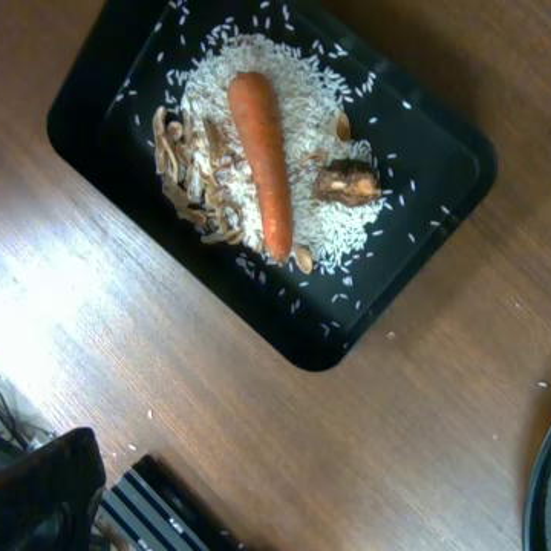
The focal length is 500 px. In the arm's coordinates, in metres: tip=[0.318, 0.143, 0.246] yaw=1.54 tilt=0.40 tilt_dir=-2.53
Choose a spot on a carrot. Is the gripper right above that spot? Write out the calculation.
Carrot: at (251, 97)
Where the gripper would land: (437, 277)
Offset right in the image ≈ -0.120 m
Offset up in the image ≈ 0.115 m
Image right, in the arm's axes = (cos(yaw), sin(yaw)) = (cos(1.54), sin(1.54)) = (0.031, 1.000)
Image up, in the arm's axes = (-sin(yaw), cos(yaw)) = (-1.000, 0.031)
Move = offset right × image right + offset up × image up = -0.120 × (0.031, 1.000) + 0.115 × (-1.000, 0.031) = (-0.119, -0.116) m
Goal = tip + move = (0.318, 0.143) + (-0.119, -0.116) = (0.199, 0.027) m
Distance to move = √((-0.119)² + (-0.116)²) = 0.166 m
Lined up (within 0.02 m)? 0.166 ≥ 0.02, so no
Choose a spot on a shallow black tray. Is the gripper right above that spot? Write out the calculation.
Shallow black tray: at (117, 84)
Where the gripper would land: (437, 277)
Offset right in the image ≈ -0.241 m
Offset up in the image ≈ 0.135 m
Image right, in the arm's axes = (cos(yaw), sin(yaw)) = (cos(1.54), sin(1.54)) = (0.031, 1.000)
Image up, in the arm's axes = (-sin(yaw), cos(yaw)) = (-1.000, 0.031)
Move = offset right × image right + offset up × image up = -0.241 × (0.031, 1.000) + 0.135 × (-1.000, 0.031) = (-0.142, -0.237) m
Goal = tip + move = (0.318, 0.143) + (-0.142, -0.237) = (0.176, -0.094) m
Distance to move = √((-0.142)² + (-0.237)²) = 0.276 m
Lined up (within 0.02 m)? 0.276 ≥ 0.02, so no
